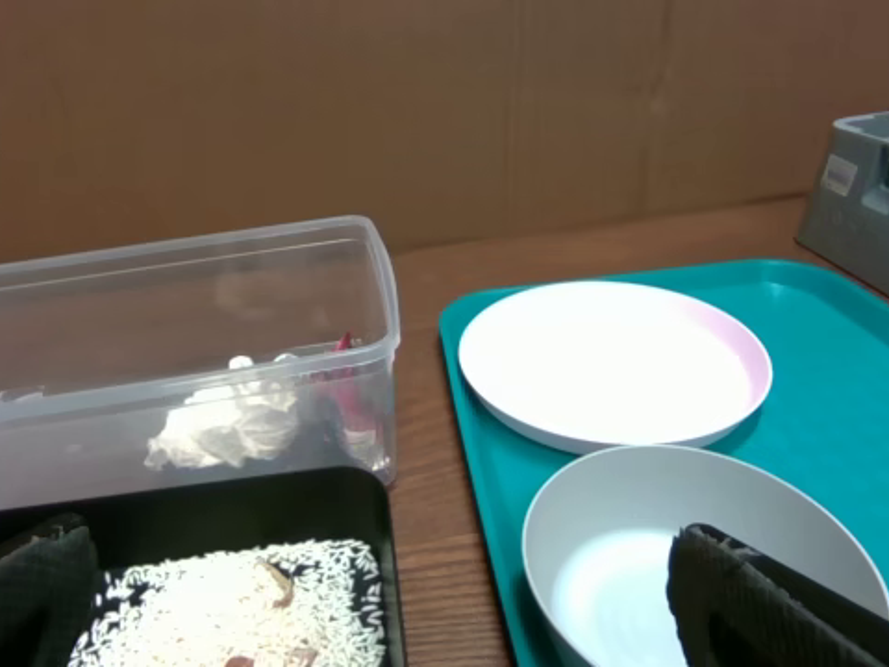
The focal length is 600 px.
For the fingertips to be even with the tub @ (126, 334), the arm must advance three hundred twenty-six millimetres.
Seen from the wrist camera, the tub @ (126, 334) is offset from the fingertips by one hundred ninety millimetres to the left.
